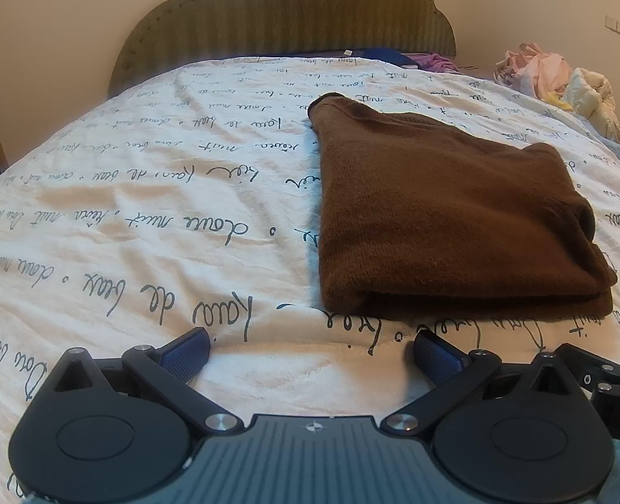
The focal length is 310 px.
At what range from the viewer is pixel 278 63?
565 mm

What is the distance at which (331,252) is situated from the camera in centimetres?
15.4

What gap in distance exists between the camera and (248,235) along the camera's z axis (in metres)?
0.193

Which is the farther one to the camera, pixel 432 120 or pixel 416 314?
pixel 432 120

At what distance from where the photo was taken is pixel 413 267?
0.134 metres

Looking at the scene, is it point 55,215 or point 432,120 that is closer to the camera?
point 55,215

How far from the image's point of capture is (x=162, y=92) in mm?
445

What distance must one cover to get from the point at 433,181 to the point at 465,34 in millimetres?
2326

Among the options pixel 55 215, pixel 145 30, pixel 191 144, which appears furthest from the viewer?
pixel 145 30

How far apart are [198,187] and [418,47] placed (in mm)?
1900

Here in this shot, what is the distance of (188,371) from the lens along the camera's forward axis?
112 mm

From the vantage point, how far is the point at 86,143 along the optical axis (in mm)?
312

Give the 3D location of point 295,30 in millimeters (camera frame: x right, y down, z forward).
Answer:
(-63, -925, 1050)

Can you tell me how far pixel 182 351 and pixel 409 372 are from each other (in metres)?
0.097

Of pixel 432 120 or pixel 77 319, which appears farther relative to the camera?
pixel 432 120

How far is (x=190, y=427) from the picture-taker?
0.061 m

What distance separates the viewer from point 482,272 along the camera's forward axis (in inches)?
5.30

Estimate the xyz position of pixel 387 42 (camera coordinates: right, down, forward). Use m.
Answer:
(0.415, -1.134, 1.363)

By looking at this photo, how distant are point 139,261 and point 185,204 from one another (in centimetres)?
6.2

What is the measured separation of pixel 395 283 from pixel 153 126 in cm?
35.6

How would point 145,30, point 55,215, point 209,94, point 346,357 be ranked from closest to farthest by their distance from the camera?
point 346,357 → point 55,215 → point 209,94 → point 145,30

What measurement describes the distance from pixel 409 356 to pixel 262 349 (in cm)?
6.8

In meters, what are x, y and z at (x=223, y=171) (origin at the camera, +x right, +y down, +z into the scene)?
(-0.074, -0.069, 0.252)
